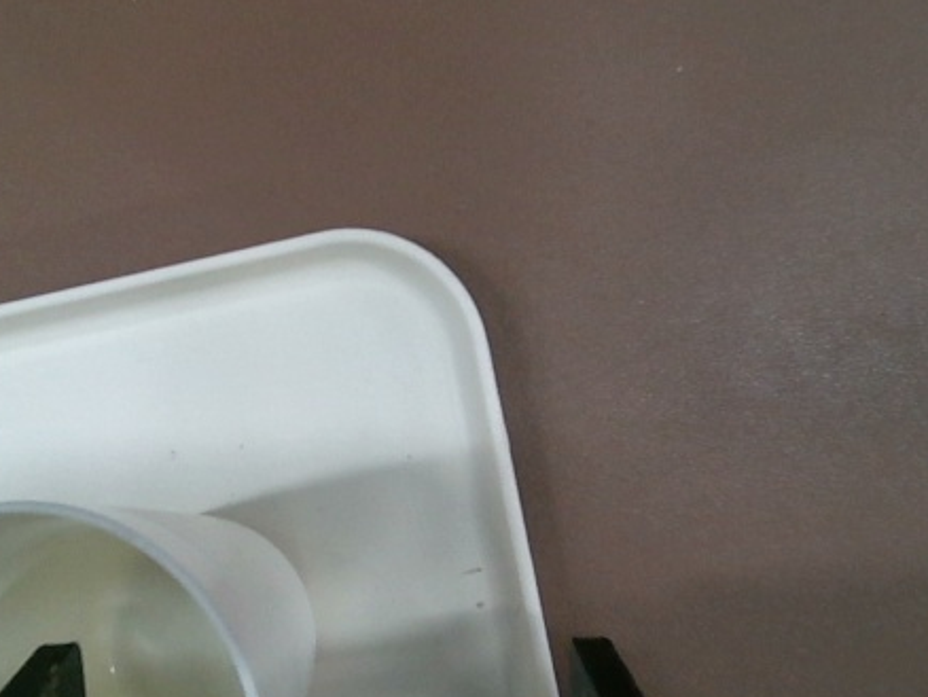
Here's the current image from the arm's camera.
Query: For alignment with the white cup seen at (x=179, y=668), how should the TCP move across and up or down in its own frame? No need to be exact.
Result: left: 39 mm, then down: 22 mm
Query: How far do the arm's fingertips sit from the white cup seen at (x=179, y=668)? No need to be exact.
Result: 57 mm
